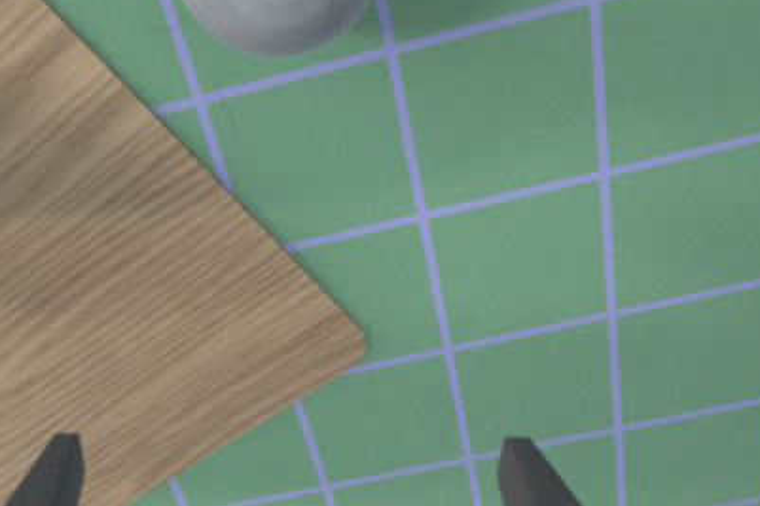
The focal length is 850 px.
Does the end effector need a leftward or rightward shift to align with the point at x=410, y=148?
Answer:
Right.
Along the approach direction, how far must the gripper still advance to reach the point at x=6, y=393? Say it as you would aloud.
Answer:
Five inches.
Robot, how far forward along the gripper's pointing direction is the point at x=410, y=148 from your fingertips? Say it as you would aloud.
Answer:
Five inches.
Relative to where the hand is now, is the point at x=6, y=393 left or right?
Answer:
Left.
